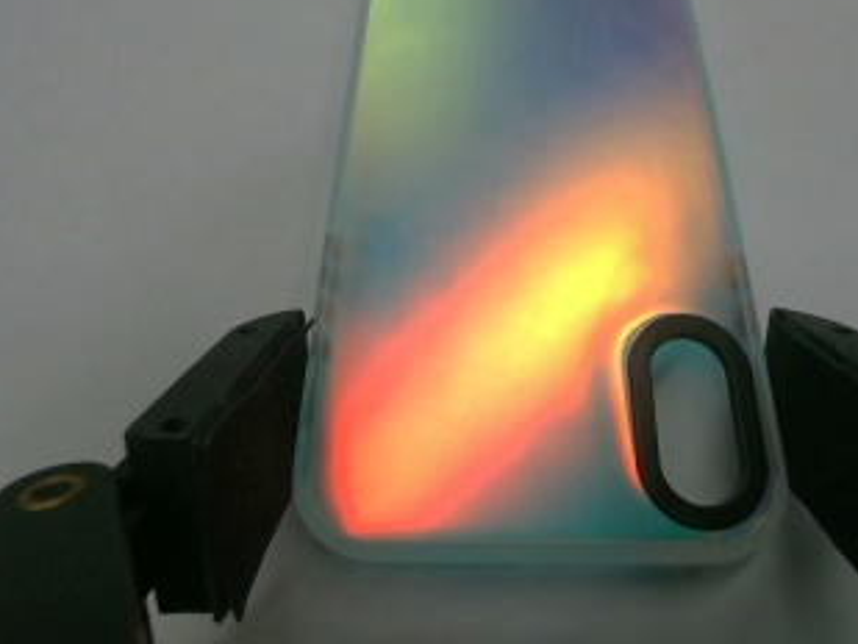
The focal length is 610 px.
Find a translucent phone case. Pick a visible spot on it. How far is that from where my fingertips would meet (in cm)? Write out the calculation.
Where the fingertips would meet: pixel (521, 351), depth ≈ 11.4 cm
Translucent phone case: pixel (531, 290), depth ≈ 10.0 cm
Ahead = object depth - fingertip depth = 10.0 - 11.4 = -1.4 cm
Right of the fingertips ≈ 0.1 cm
Down from the fingertips ≈ -1.1 cm
Total distance = sqrt(ahead^2 + right^2 + down^2) = sqrt((-1.4)^2 + 0.1^2 + (-1.1)^2) = 1.8 cm
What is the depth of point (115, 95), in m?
0.138
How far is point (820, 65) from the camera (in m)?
0.142
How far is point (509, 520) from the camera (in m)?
0.086
